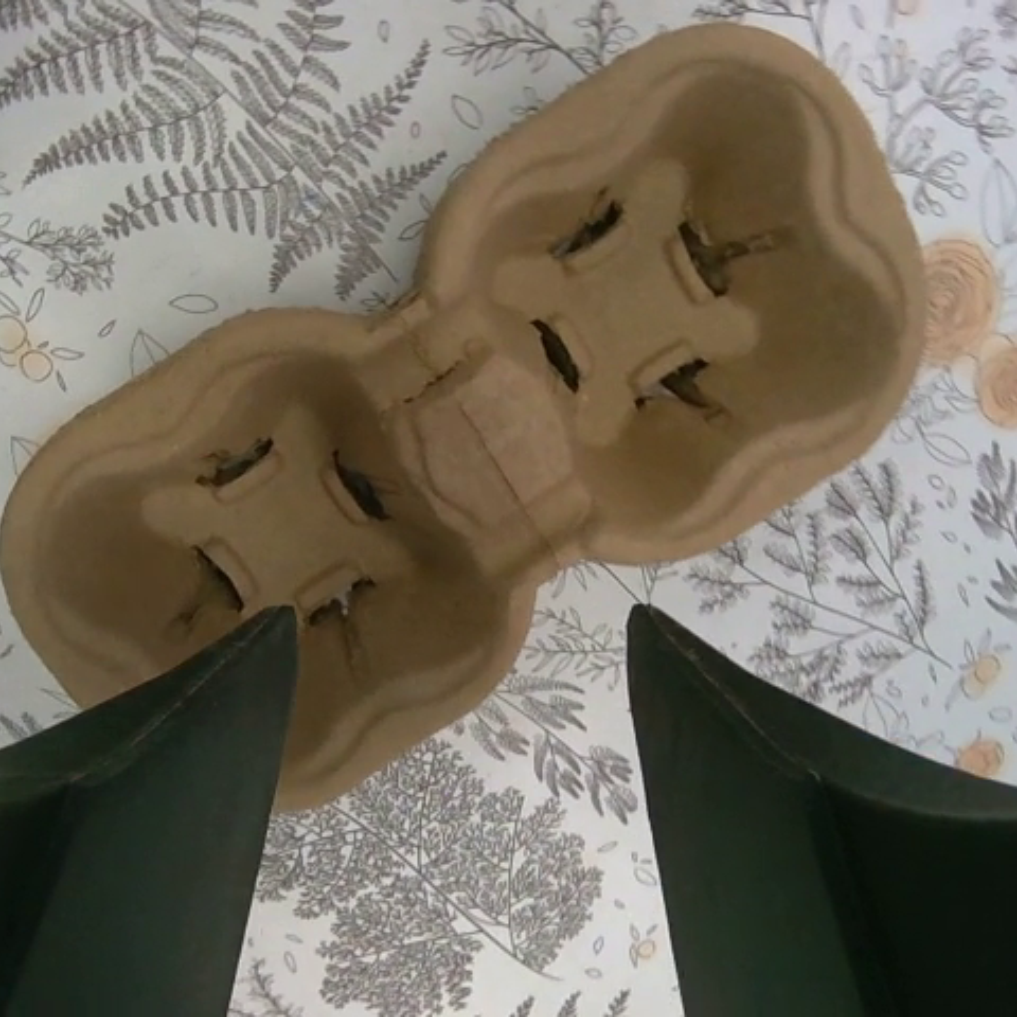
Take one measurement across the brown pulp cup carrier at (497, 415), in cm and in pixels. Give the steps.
Physical size ~ 21.3 cm
Endpoints: (73, 696), (883, 161)
Apparent size = sqrt((883 - 73)**2 + (696 - 161)**2) = 971 px
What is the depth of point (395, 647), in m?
0.207
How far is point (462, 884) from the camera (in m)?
0.291
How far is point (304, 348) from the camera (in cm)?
17.3
